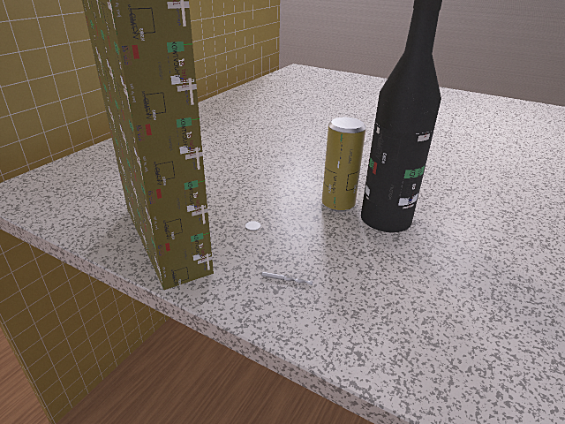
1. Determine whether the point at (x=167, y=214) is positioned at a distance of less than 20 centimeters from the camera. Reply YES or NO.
NO
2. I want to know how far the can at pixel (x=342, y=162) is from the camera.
roughly 57.8 centimeters
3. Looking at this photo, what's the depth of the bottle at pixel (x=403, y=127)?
roughly 49.9 centimeters
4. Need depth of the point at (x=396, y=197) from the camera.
roughly 55.1 centimeters
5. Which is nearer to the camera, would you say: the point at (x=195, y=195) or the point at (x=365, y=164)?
the point at (x=195, y=195)
